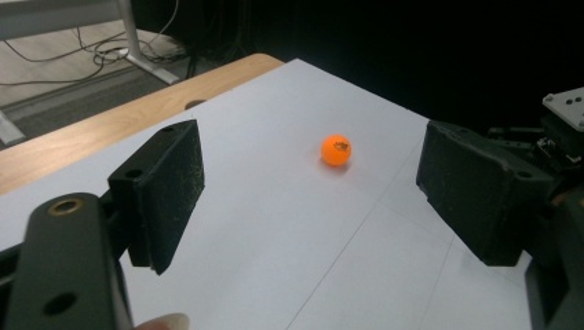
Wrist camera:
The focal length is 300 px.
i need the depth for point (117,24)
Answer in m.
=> 2.29 m
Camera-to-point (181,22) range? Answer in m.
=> 1.78 m
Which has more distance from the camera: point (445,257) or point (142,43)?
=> point (142,43)
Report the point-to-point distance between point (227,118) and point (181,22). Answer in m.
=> 1.65 m
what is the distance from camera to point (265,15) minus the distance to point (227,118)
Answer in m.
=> 1.06 m
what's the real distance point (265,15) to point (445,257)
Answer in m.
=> 1.49 m
